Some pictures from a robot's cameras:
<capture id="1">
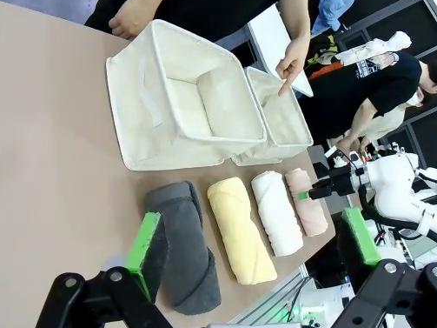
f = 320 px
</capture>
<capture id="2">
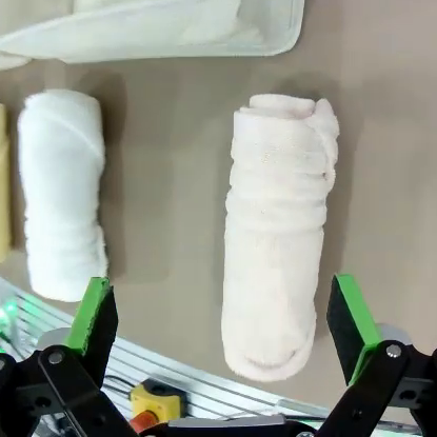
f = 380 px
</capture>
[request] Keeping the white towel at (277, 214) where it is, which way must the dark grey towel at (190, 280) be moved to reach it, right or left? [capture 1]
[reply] right
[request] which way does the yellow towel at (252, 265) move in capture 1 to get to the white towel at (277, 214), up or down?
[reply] up
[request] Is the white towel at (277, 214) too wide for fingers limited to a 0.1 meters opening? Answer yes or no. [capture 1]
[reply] no
